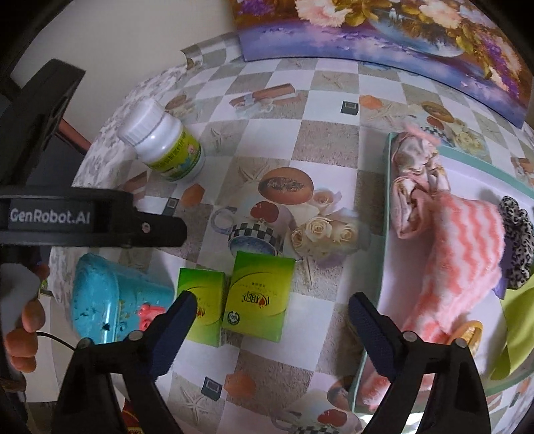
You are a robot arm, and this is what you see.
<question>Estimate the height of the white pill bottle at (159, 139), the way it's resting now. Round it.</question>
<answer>roughly 10 centimeters</answer>
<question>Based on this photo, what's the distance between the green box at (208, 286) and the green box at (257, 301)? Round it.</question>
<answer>roughly 4 centimeters</answer>
